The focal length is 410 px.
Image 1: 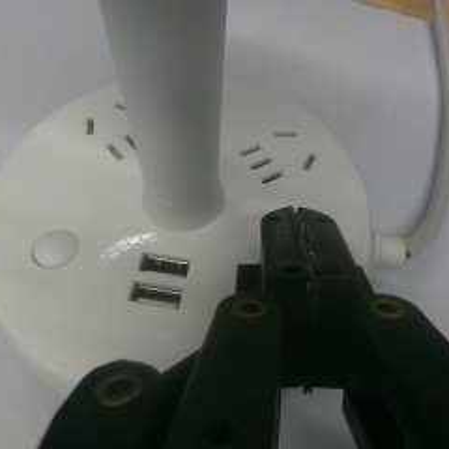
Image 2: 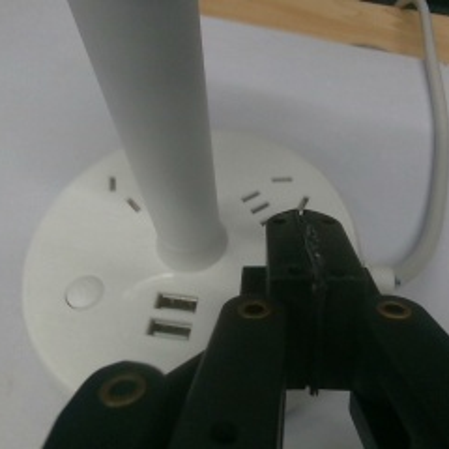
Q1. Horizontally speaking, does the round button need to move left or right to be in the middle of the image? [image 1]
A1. Right.

